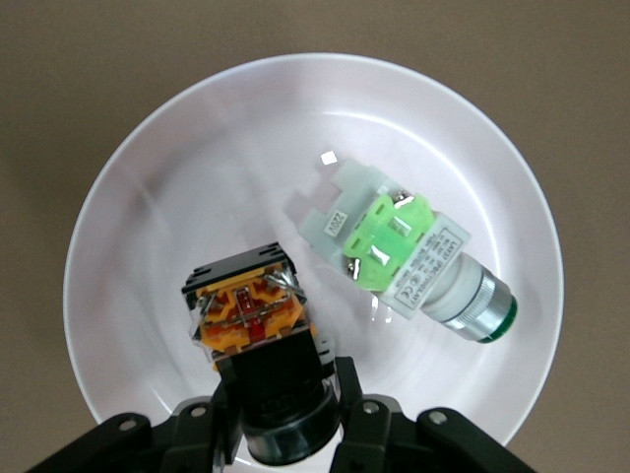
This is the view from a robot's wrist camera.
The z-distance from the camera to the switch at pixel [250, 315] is 121mm.
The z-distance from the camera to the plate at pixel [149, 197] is 142mm.
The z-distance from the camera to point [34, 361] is 154mm.
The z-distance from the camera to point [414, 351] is 163mm.
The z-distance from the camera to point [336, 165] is 149mm.
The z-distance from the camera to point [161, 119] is 127mm.
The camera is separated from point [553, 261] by 143mm.
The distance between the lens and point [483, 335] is 136mm.
